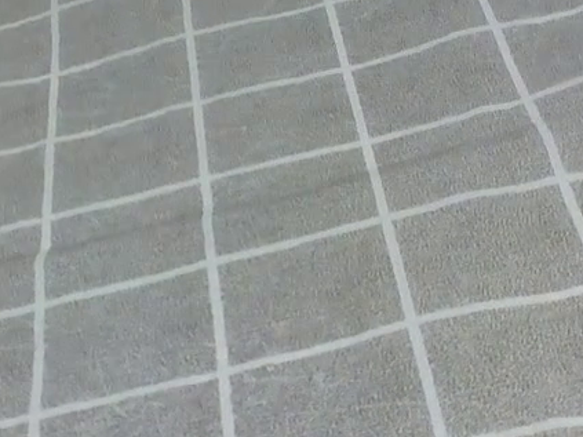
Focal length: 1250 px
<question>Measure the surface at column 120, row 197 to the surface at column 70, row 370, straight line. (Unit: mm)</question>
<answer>Measured point to point, the surface at column 120, row 197 and the surface at column 70, row 370 are 68 mm apart.</answer>
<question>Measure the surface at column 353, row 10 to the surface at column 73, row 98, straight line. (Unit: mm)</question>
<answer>Measured point to point, the surface at column 353, row 10 and the surface at column 73, row 98 are 98 mm apart.</answer>
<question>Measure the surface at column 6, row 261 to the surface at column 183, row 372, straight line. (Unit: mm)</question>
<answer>Measured point to point, the surface at column 6, row 261 and the surface at column 183, row 372 are 78 mm apart.</answer>
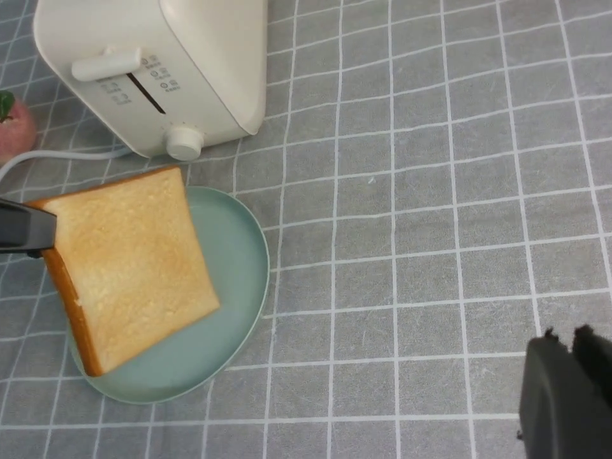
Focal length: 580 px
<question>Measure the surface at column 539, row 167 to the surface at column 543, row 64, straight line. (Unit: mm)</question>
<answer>Measured point to point, the surface at column 539, row 167 and the surface at column 543, row 64 are 98 mm apart.</answer>
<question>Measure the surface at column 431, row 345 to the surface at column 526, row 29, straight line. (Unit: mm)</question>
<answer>Measured point to point, the surface at column 431, row 345 and the surface at column 526, row 29 are 285 mm apart.</answer>
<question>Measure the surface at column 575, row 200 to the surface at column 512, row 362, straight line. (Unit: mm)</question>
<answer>Measured point to point, the surface at column 575, row 200 and the surface at column 512, row 362 are 128 mm apart.</answer>
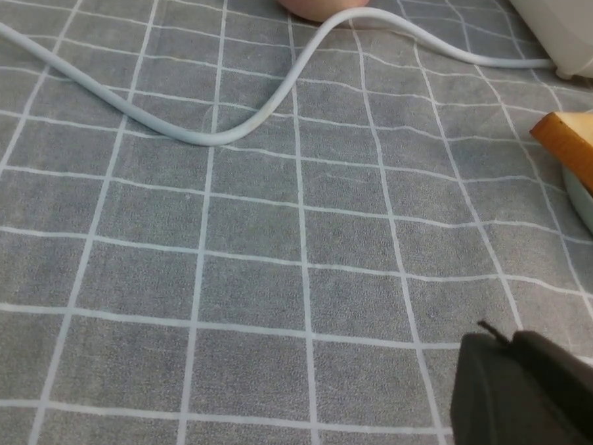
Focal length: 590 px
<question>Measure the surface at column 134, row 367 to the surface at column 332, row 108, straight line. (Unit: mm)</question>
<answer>Measured point to point, the surface at column 134, row 367 and the surface at column 332, row 108 are 218 mm apart.</answer>
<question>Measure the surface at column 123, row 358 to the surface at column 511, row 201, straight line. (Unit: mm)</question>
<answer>Measured point to point, the surface at column 123, row 358 and the surface at column 511, row 201 are 235 mm apart.</answer>
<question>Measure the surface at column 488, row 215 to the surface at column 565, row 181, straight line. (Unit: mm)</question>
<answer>Measured point to point, the surface at column 488, row 215 and the surface at column 565, row 181 are 53 mm apart.</answer>
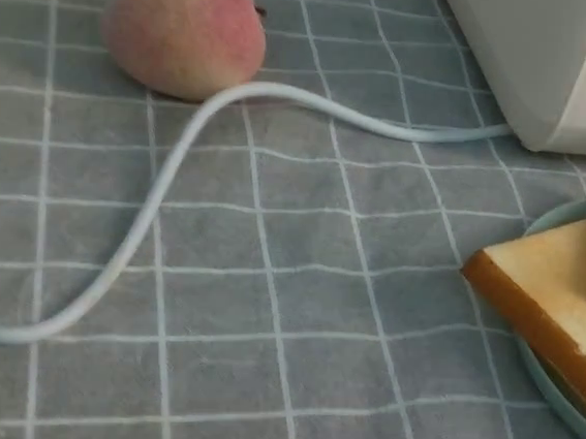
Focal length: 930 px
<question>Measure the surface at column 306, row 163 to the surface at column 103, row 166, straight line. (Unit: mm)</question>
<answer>Measured point to point, the surface at column 306, row 163 and the surface at column 103, row 166 are 103 mm apart.</answer>
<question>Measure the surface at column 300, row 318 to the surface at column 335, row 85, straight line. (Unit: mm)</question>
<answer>Measured point to point, the surface at column 300, row 318 and the surface at column 335, row 85 are 176 mm apart.</answer>
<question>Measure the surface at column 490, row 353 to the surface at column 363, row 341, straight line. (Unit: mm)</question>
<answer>Measured point to point, the surface at column 490, row 353 and the surface at column 363, row 341 are 60 mm apart.</answer>
